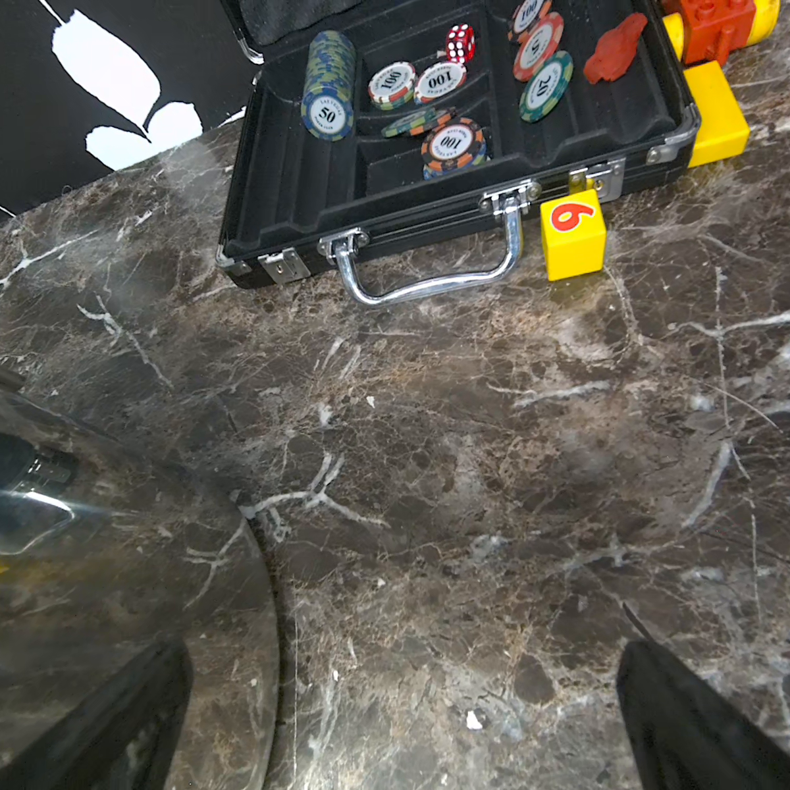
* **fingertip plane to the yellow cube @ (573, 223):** 16.8 cm
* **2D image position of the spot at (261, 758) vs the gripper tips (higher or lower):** Lower
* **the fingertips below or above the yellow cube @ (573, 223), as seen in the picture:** Below
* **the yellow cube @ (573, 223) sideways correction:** Right: 8.3 cm
